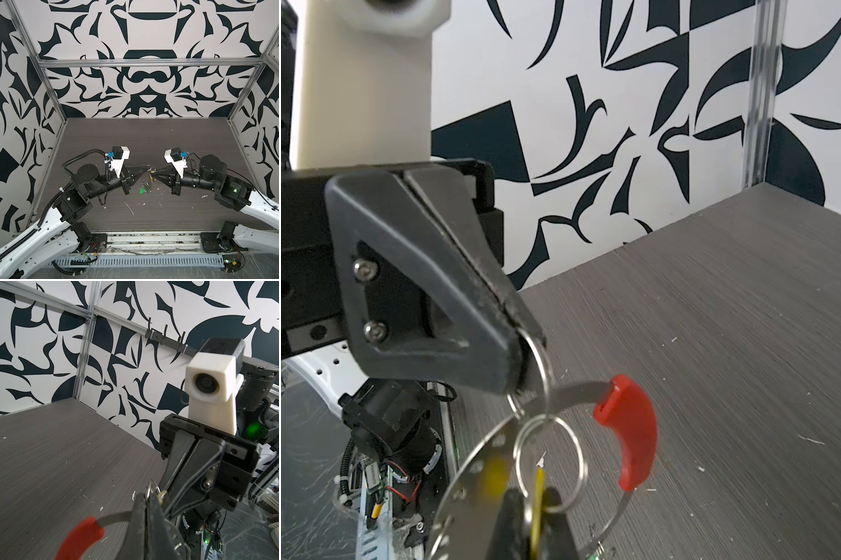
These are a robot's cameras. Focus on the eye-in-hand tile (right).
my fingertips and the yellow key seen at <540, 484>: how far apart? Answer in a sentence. The yellow key seen at <540, 484> is located 8 millimetres from the end effector's fingertips.
